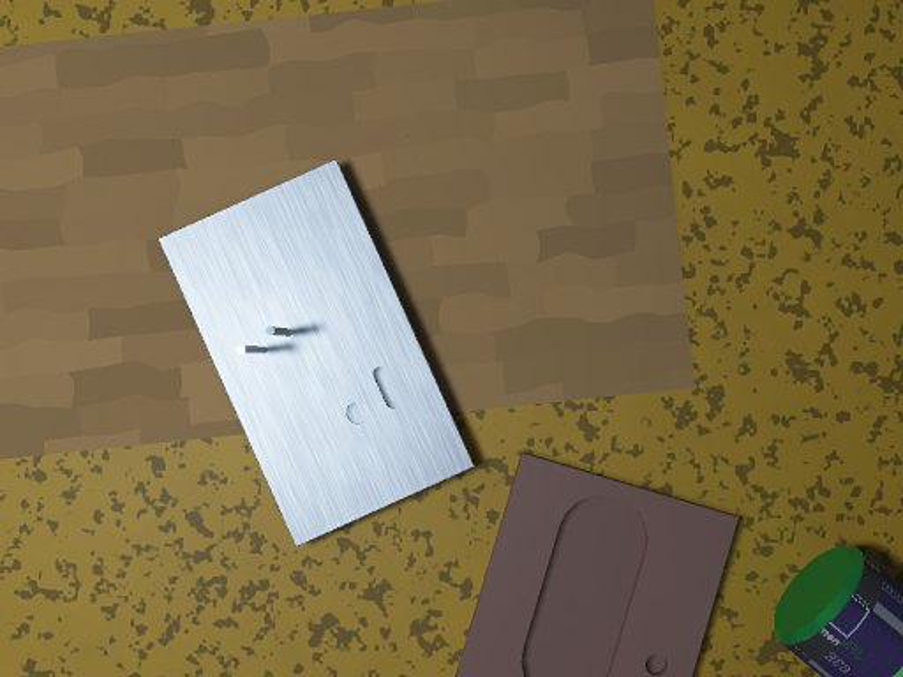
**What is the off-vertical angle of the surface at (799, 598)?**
0 deg

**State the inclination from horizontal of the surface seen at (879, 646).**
3 deg

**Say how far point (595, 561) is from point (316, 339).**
20.2 centimetres

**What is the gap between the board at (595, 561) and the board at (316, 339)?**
2.5 centimetres

